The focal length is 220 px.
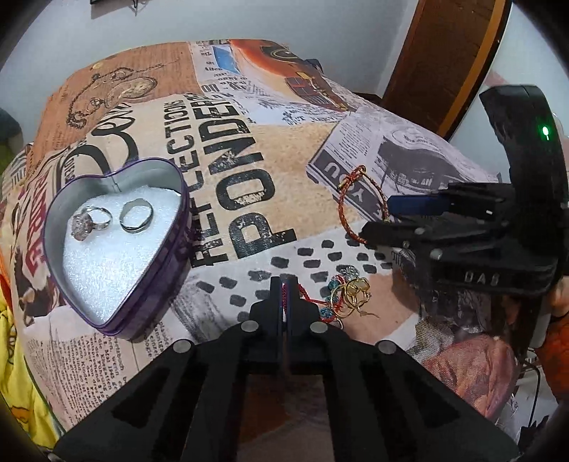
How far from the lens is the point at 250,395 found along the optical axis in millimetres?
82

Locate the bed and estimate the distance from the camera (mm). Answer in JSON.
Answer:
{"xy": [285, 171], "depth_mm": 164}

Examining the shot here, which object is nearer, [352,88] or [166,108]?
[166,108]

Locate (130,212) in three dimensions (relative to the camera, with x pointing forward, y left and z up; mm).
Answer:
(101, 88, 9)

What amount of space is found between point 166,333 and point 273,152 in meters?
0.147

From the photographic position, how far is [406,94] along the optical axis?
4.752 feet

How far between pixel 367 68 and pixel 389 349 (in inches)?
84.26

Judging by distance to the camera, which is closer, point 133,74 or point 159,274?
point 159,274

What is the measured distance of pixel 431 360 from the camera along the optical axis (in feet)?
0.346

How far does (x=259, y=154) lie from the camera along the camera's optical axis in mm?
162

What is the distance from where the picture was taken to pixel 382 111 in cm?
33.7

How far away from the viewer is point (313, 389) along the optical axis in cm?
9.1

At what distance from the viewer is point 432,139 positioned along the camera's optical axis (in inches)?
9.43

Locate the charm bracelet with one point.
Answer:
(341, 295)

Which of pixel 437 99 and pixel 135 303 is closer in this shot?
pixel 135 303

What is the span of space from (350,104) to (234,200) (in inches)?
15.13

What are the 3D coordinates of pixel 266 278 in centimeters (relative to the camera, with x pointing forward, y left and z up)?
(12.5, 1.1, -2.9)

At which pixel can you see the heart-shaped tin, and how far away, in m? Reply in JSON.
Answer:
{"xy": [117, 245], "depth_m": 0.089}

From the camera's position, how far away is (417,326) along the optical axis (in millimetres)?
122

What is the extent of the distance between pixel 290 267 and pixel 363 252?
58 millimetres
